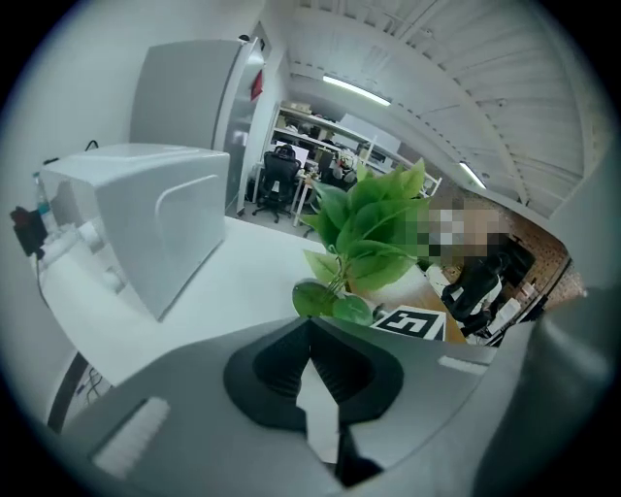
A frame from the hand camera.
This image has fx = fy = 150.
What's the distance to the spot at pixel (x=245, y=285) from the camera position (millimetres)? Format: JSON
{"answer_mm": 326}
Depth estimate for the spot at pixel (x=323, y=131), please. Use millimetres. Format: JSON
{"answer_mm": 2580}
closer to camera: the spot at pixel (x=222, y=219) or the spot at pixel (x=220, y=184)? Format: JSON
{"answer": "spot at pixel (x=220, y=184)"}
